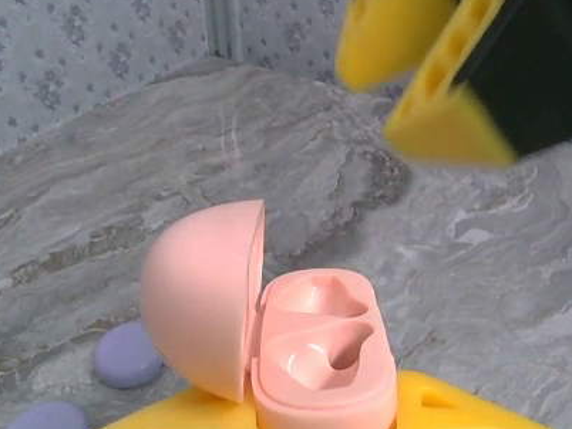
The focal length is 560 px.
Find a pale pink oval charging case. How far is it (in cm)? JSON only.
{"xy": [306, 338], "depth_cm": 7.7}
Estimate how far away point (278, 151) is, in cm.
63.5
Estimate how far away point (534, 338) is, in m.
0.409
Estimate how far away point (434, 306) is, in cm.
43.6
